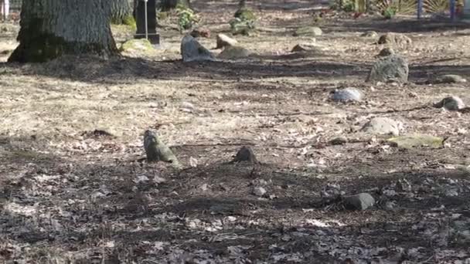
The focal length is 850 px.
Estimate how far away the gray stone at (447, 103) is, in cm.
957.0
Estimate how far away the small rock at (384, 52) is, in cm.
1579.7
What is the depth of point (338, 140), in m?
7.828
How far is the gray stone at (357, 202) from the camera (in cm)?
566.8
